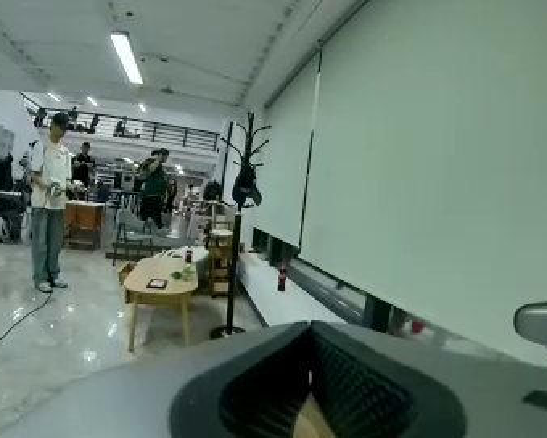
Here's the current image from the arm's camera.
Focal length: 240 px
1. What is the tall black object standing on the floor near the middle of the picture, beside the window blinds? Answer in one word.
Rack
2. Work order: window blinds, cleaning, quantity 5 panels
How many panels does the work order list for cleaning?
5 panels
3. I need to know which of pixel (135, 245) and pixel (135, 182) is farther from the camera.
pixel (135, 182)
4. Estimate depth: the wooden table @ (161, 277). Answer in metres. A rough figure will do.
1.7
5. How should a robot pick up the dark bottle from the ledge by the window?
Grip it gently around its middle, keep it upright, and lift it straight up clear of the blind.
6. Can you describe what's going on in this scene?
This is a large indoor space with a shiny floor, an upper level behind a railing, and big pale blinds along the right side. Several people are standing around on the left, and furniture fills the area behind them. A gripper takes up the bottom of the view.
